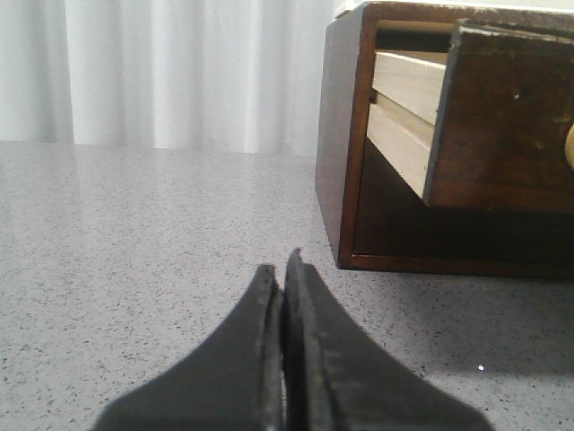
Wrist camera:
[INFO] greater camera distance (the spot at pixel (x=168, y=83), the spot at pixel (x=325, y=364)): the spot at pixel (x=168, y=83)
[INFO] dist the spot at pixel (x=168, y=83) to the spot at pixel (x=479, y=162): 65.5 centimetres
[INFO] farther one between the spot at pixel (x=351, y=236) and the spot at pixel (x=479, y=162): the spot at pixel (x=351, y=236)
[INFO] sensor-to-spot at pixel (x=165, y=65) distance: 74.5 centimetres
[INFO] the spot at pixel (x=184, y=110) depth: 77.3 centimetres
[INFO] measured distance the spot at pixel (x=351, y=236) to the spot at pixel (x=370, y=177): 5.3 centimetres
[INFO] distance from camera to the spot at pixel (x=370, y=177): 35.0 centimetres
